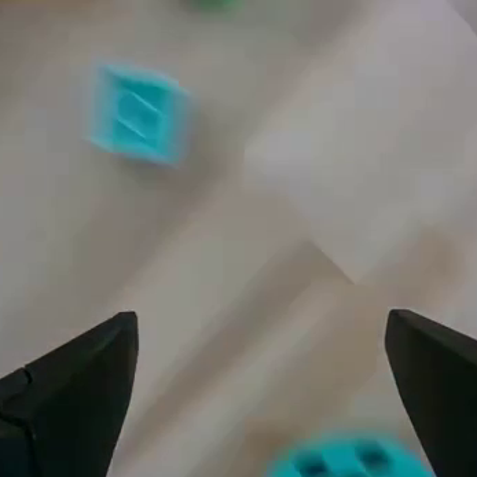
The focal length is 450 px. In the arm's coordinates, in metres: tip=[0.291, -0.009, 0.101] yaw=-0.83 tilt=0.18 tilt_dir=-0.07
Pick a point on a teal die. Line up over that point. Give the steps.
Teal die: at (142, 101)
Spot straight below the gripper: (217, 237)
Offset right in the picture ≈ -0.033 m
Offset up in the picture ≈ 0.064 m
Picture right, in the arm's axes = (cos(yaw), sin(yaw)) = (cos(-0.83), sin(-0.83)) = (0.675, -0.738)
Picture up, in the arm's axes = (-sin(yaw), cos(yaw)) = (0.738, 0.675)
Move = offset right × picture right + offset up × picture up = -0.033 × (0.675, -0.738) + 0.064 × (0.738, 0.675) = (0.025, 0.068) m
New position = tip + move = (0.291, -0.009) + (0.025, 0.068) = (0.316, 0.059) m
Length of the move = √(0.025² + 0.068²) = 0.072 m
Lined up already (within 0.02 m)? 0.072 ≥ 0.02, so no
